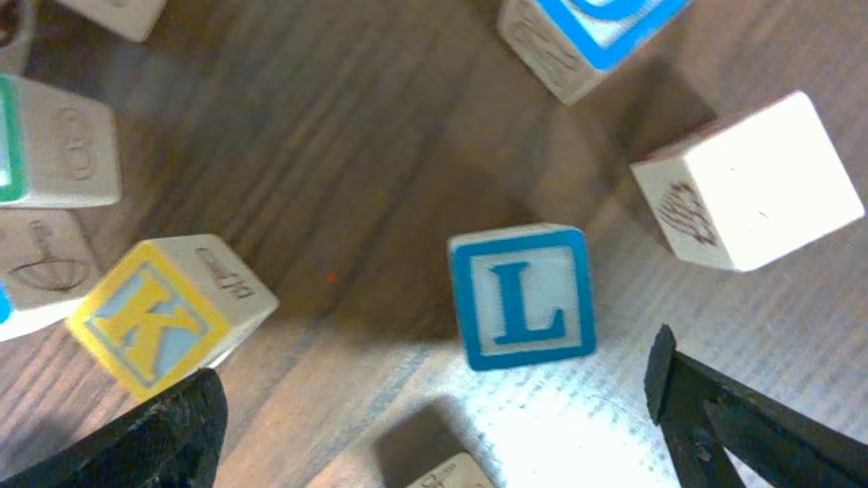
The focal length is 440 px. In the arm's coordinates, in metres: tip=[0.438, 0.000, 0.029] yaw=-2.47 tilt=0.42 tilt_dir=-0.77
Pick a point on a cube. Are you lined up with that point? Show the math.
Cube: at (749, 190)
Where the gripper would land: (436, 355)
Gap right in the picture ≈ 0.071 m
Gap up in the picture ≈ 0.047 m
Picture right, in the arm's axes = (cos(yaw), sin(yaw)) = (cos(-2.47), sin(-2.47)) = (-0.783, -0.622)
Picture up, in the arm's axes = (-sin(yaw), cos(yaw)) = (0.622, -0.783)
Move = gap right × picture right + gap up × picture up = 0.071 × (-0.783, -0.622) + 0.047 × (0.622, -0.783) = (-0.026, -0.081) m
Goal = tip + move = (0.438, 0.000) + (-0.026, -0.081) = (0.412, -0.081) m
Distance to move = √((-0.026)² + (-0.081)²) = 0.085 m
Lined up (within 0.02 m)? 0.085 ≥ 0.02, so no
